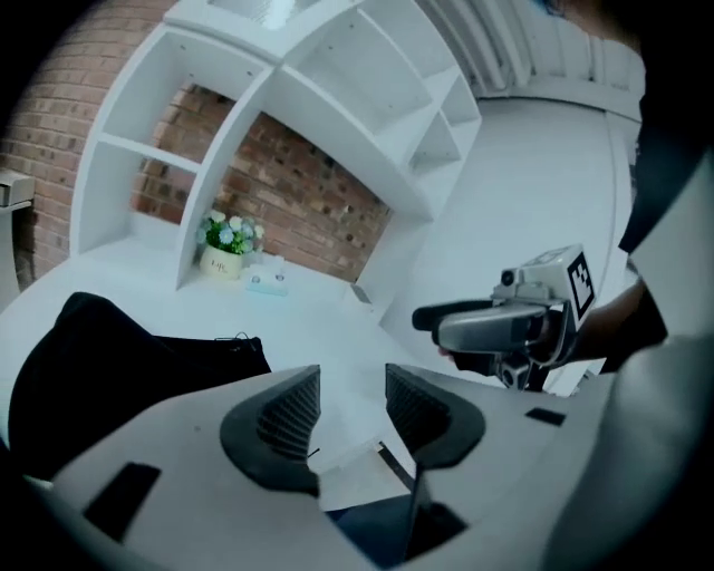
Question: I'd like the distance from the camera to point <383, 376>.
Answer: 423 millimetres

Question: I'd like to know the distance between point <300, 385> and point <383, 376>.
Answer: 407 millimetres

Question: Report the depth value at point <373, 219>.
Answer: 847 millimetres

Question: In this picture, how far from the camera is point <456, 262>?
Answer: 866 millimetres

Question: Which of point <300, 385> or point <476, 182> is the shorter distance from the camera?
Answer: point <300, 385>

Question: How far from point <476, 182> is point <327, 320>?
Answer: 1182 millimetres

